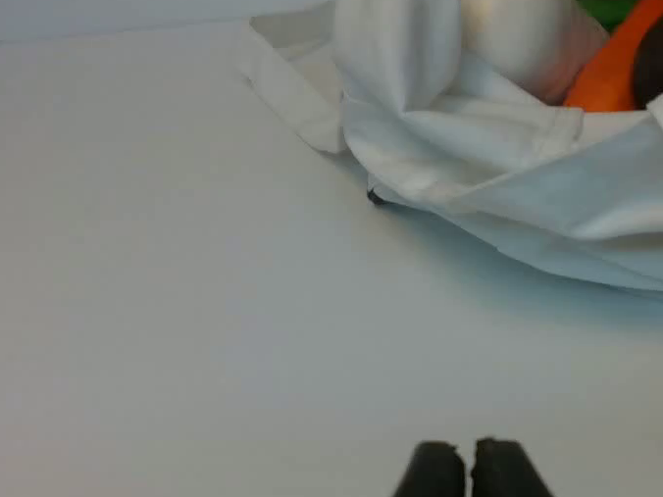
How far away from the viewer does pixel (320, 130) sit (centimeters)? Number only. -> 44.4
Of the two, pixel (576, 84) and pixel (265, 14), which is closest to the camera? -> pixel (576, 84)
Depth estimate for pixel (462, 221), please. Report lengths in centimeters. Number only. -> 31.9
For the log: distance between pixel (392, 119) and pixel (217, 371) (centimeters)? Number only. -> 11.1
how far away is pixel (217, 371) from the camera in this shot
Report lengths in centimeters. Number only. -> 33.0
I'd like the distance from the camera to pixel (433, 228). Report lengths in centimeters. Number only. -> 37.9
